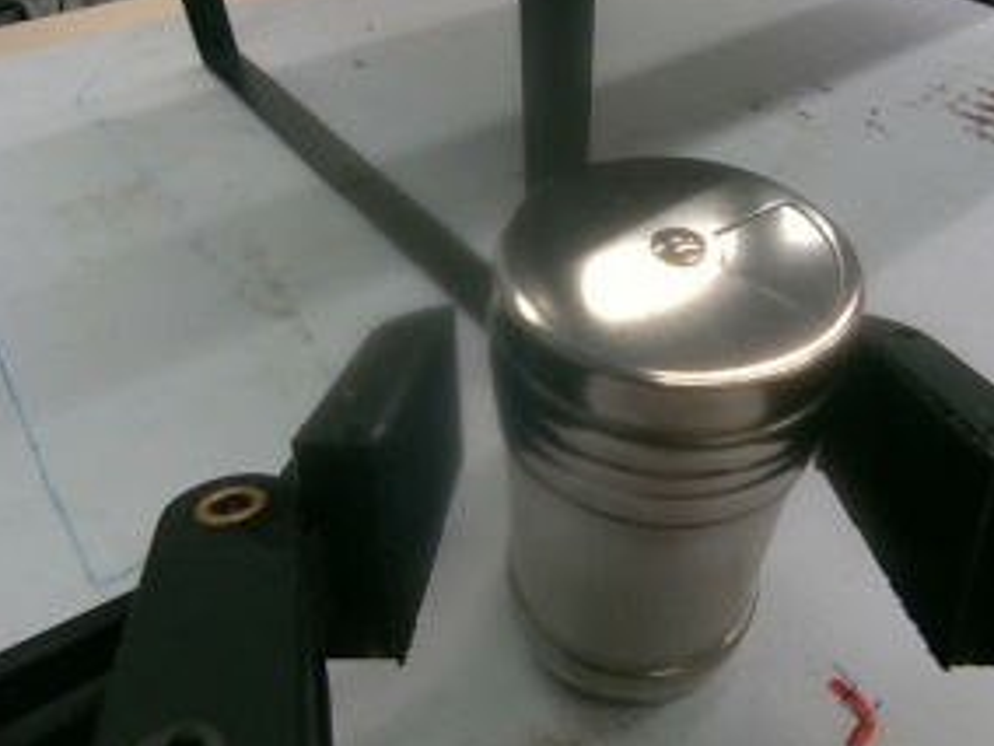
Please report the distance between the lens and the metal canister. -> The depth is 2.7 inches.
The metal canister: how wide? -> I'd say 1.3 inches.
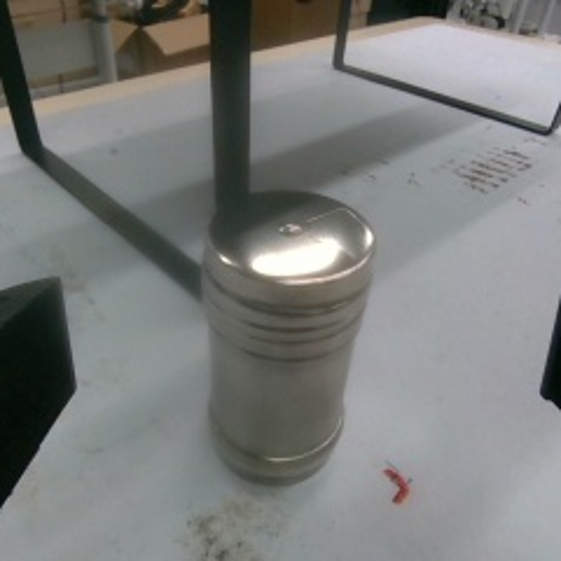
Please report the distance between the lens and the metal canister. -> The depth is 4.5 inches.
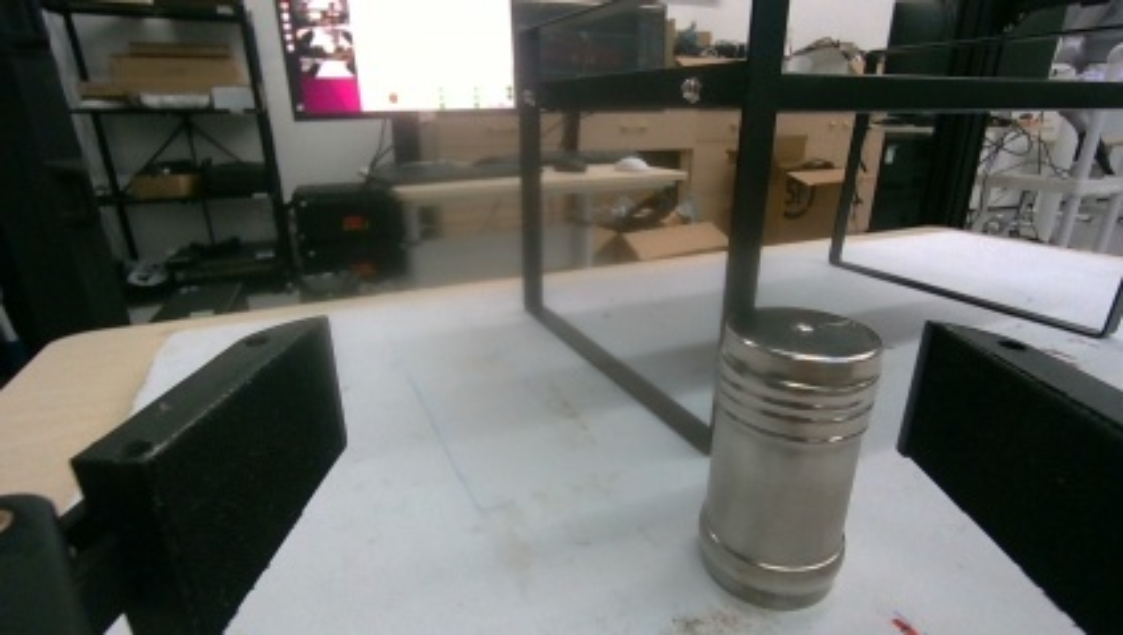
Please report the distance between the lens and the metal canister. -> The depth is 5.6 inches.
